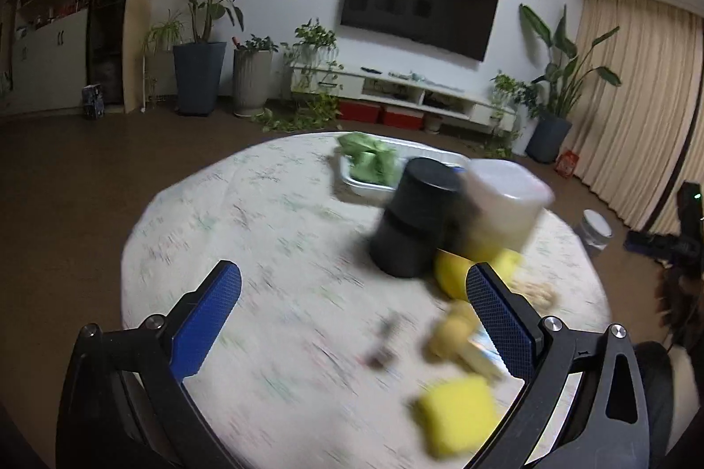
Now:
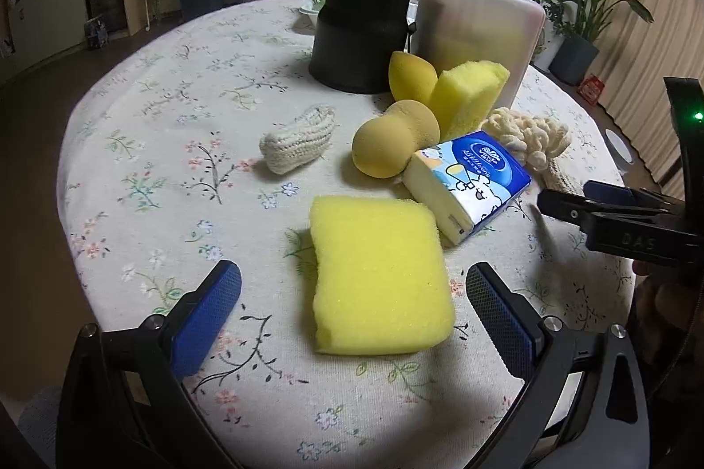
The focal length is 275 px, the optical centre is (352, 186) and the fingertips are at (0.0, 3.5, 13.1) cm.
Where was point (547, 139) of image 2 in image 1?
[546, 307]
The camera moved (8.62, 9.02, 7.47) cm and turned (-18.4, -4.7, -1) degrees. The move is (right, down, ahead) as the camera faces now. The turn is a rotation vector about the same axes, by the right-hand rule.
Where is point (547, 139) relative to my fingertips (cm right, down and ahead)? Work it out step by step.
Same point in image 1: (546, 307)
Lens distortion: too large to triangulate
Depth: about 15.6 cm
Right of the camera: about 13.8 cm
Down from the camera: about -3.4 cm
From the fingertips = (right, down, depth) - fingertips = (13.8, -3.4, 15.6) - (0.0, 3.5, 13.1) = (13.8, -6.9, 2.5) cm
Would the fingertips close on that exact spot? no
